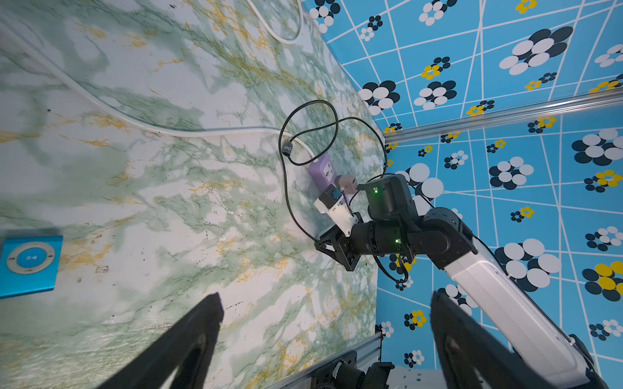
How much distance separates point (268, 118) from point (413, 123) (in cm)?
71.1

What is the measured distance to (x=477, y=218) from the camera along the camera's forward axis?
751 millimetres

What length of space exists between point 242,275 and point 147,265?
0.127 meters

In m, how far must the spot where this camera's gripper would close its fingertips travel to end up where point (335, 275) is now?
0.492

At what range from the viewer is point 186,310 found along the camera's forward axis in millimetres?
264

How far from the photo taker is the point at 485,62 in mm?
625

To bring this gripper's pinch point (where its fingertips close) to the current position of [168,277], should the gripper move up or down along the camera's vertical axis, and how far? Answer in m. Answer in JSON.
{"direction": "down", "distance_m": 0.051}

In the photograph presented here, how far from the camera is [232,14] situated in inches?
13.56

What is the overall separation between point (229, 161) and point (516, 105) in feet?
3.099

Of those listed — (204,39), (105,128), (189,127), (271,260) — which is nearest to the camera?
(105,128)

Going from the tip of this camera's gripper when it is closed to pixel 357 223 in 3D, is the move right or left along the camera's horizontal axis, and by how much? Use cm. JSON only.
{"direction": "right", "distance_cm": 7.1}

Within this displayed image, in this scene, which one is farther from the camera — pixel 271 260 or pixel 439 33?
pixel 439 33

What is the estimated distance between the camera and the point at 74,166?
196 mm

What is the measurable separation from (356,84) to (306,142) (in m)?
0.384

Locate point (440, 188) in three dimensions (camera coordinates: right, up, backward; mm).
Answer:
(459, -21, -844)

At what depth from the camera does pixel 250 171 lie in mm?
355

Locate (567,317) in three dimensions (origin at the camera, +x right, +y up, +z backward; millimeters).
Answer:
(650, -337, -575)

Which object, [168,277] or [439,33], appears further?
[439,33]

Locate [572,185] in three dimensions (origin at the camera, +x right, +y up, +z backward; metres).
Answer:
(0.747, -0.009, -0.646)

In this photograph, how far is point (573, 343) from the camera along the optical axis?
285 mm

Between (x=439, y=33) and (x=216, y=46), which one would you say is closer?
(x=216, y=46)

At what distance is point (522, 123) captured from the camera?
2.510 ft

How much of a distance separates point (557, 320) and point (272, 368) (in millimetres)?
749

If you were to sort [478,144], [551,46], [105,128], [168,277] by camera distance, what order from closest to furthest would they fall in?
[105,128] → [168,277] → [551,46] → [478,144]

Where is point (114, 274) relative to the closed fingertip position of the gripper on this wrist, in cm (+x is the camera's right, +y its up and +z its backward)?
(-20.4, -3.4, -11.9)

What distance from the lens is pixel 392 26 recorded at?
0.566 meters

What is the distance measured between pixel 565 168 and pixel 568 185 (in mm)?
50
